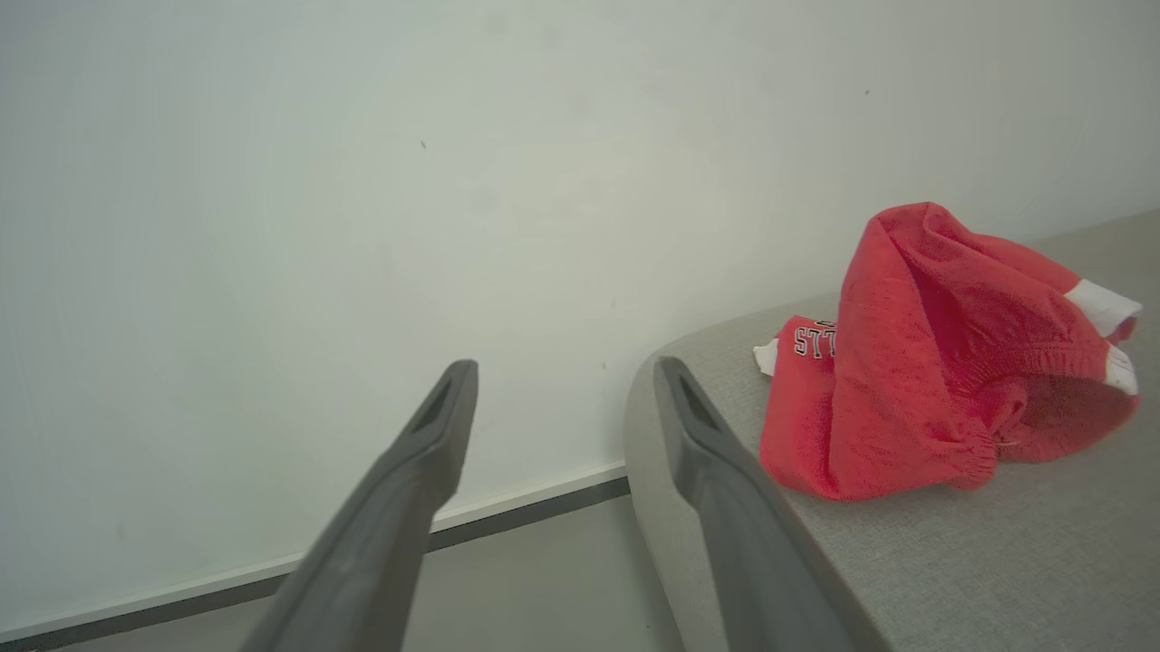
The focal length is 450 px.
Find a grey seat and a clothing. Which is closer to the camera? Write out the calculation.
Grey seat: pixel (1012, 564), depth ≈ 20.9 cm
Clothing: pixel (964, 374), depth ≈ 25.1 cm
Compare the depths: 20.9 < 25.1
Closer: grey seat
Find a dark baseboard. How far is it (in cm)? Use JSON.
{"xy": [574, 501], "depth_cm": 73.3}
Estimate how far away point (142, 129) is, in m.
0.443
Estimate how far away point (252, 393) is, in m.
0.577
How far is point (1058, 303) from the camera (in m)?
0.210
